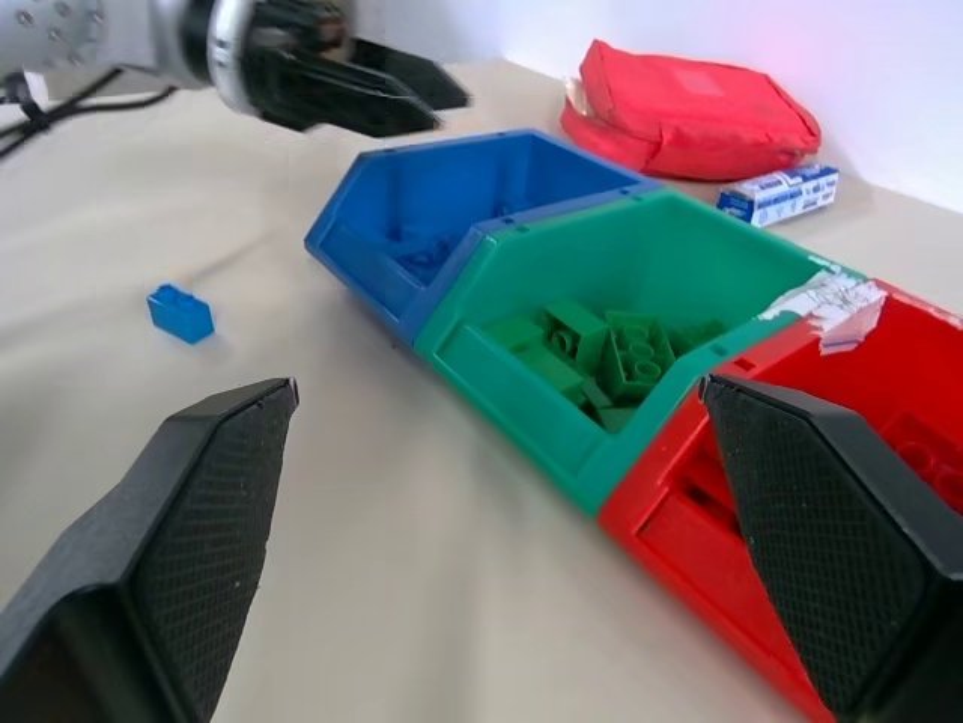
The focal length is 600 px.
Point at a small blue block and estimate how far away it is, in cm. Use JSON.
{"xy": [178, 315], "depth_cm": 30.6}
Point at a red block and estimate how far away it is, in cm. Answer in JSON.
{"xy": [670, 512], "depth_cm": 20.5}
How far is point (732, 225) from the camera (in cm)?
30.8
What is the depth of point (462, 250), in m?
0.28
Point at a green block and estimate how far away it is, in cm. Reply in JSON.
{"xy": [656, 255], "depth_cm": 34.1}
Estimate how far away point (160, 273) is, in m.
0.36
